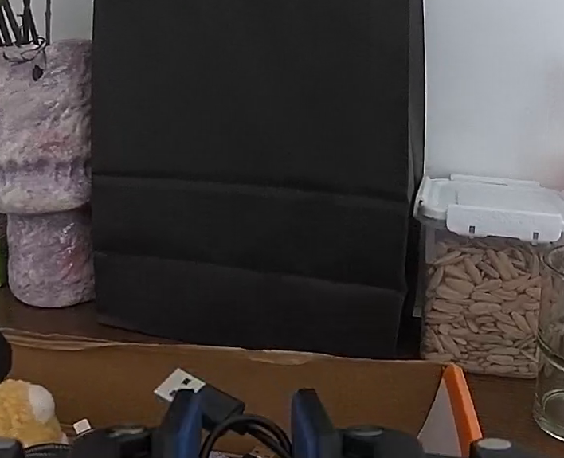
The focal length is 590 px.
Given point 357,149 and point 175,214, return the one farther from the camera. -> Probably point 175,214.
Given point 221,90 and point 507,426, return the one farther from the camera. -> Probably point 221,90.
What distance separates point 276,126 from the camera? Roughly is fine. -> Approximately 41 centimetres.
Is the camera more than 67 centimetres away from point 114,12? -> no
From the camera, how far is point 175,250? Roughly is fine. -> I'd estimate 46 centimetres.
